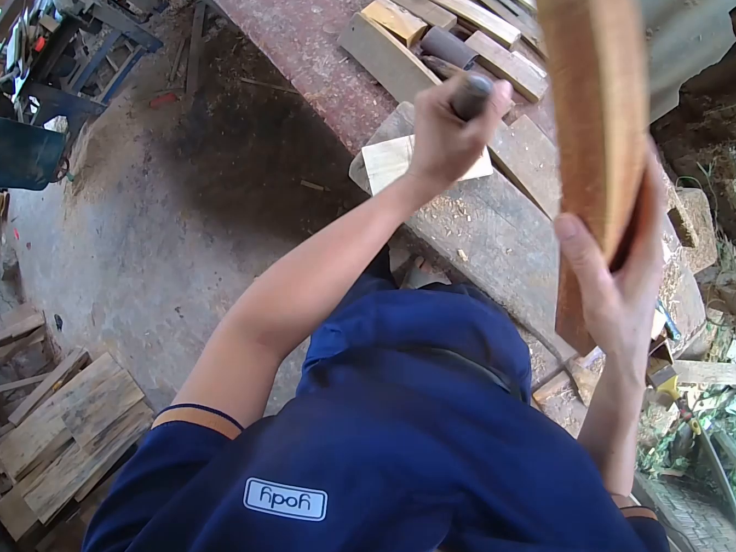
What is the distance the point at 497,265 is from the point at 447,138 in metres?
0.260

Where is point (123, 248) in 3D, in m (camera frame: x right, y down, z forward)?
(-1.238, -0.157, 1.370)

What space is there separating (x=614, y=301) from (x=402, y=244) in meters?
1.089

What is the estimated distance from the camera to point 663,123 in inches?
39.30

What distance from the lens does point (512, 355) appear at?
0.350 metres

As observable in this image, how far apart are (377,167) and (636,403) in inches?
16.50

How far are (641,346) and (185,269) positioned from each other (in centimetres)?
152.5

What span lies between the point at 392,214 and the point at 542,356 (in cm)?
50.0

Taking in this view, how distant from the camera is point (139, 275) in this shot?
1.366 m

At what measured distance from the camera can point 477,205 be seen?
455 mm

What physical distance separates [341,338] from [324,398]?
0.152 m

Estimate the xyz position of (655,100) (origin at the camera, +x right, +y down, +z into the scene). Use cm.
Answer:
(92.9, -60.6, 68.5)

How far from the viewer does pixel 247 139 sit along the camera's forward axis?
4.158ft

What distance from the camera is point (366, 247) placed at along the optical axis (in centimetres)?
29.6

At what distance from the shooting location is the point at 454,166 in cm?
26.9

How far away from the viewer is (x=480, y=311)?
1.233ft

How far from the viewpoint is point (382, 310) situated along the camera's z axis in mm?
375

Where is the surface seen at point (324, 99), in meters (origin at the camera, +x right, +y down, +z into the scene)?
(-0.091, -0.358, 0.612)
